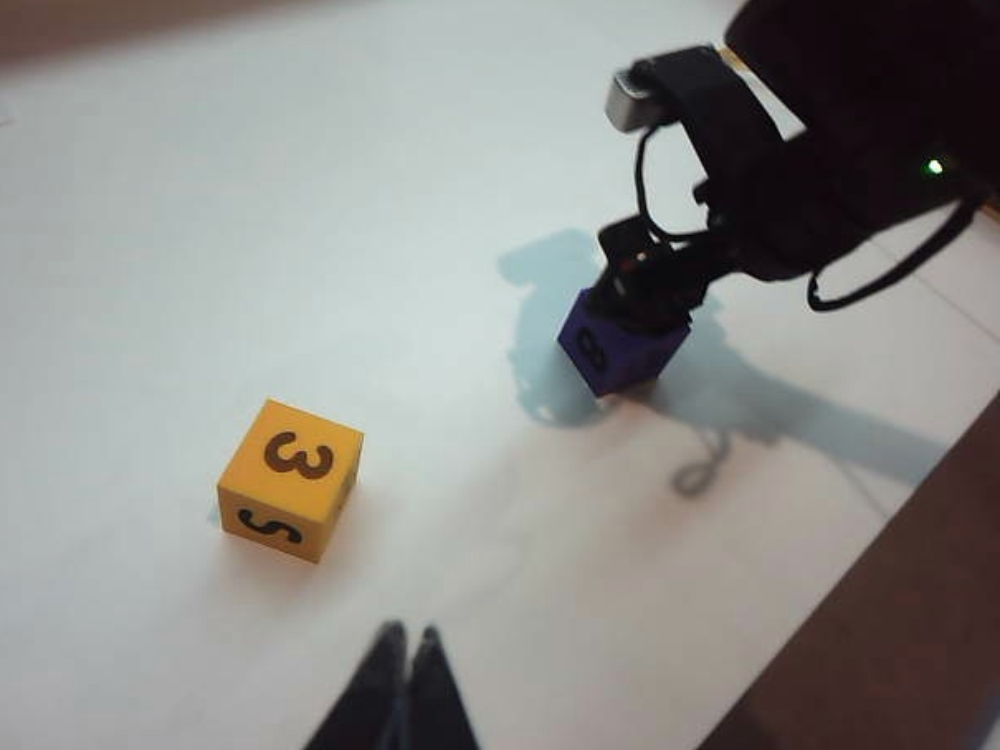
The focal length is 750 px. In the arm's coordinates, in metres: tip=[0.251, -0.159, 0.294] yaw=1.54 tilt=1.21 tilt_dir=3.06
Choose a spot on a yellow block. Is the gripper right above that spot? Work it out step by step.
Yellow block: pixel (285, 484)
Going straight down, the gripper lands: below the picture
Error right in the picture: about -0.049 m
Error up in the picture: about 0.144 m
Picture right, in the arm's axes = (cos(yaw), sin(yaw)) = (cos(1.54), sin(1.54)) = (0.031, 1.000)
Picture up, in the arm's axes = (-sin(yaw), cos(yaw)) = (-1.000, 0.031)
Move = error right * picture right + error up * picture up = -0.049 * (0.031, 1.000) + 0.144 * (-1.000, 0.031) = (-0.146, -0.045) m
New position = tip + move = (0.251, -0.159) + (-0.146, -0.045) = (0.105, -0.204) m
Distance to move = sqrt((-0.146)^2 + (-0.045)^2) = 0.153 m
Lined up (within 0.02 m)? 0.153 >= 0.02, so no
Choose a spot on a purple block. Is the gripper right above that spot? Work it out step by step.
Purple block: pixel (612, 357)
Going straight down, the gripper lands: below the picture
Error right in the picture: about 0.119 m
Error up in the picture: about 0.257 m
Picture right, in the arm's axes = (cos(yaw), sin(yaw)) = (cos(1.54), sin(1.54)) = (0.031, 1.000)
Picture up, in the arm's axes = (-sin(yaw), cos(yaw)) = (-1.000, 0.031)
Move = error right * picture right + error up * picture up = 0.119 * (0.031, 1.000) + 0.257 * (-1.000, 0.031) = (-0.253, 0.127) m
New position = tip + move = (0.251, -0.159) + (-0.253, 0.127) = (-0.002, -0.032) m
Distance to move = sqrt((-0.253)^2 + 0.127^2) = 0.283 m
Lined up (within 0.02 m)? 0.283 >= 0.02, so no
